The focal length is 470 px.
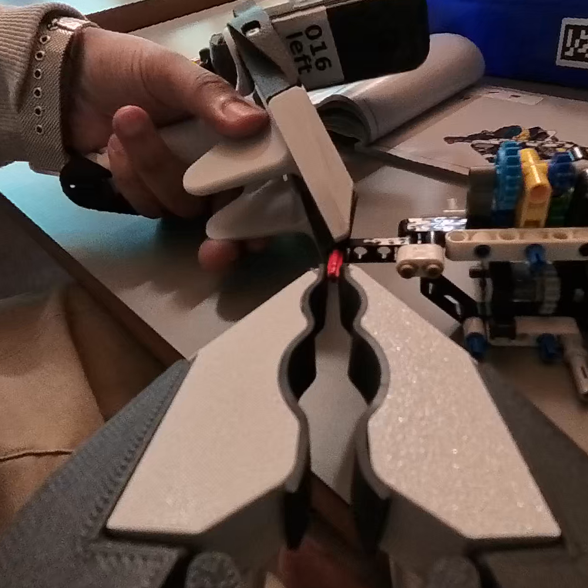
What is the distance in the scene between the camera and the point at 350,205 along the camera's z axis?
167 millimetres

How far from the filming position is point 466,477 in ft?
0.23

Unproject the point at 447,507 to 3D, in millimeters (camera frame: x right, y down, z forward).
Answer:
(22, 30, 65)

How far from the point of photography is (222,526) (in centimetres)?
6.5

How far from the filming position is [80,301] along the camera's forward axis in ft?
0.95

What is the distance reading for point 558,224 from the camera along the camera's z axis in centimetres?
14.2

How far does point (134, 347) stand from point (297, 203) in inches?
4.90

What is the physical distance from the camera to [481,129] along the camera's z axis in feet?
0.96

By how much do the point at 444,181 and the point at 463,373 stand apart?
0.20m

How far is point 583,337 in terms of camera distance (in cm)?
16.1

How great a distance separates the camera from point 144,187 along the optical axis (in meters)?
0.24

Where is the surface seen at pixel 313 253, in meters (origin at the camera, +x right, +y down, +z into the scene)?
(0.011, -0.019, 0.232)

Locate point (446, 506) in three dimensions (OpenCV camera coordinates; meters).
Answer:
(0.022, 0.030, 0.065)

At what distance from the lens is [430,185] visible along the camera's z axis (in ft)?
0.86
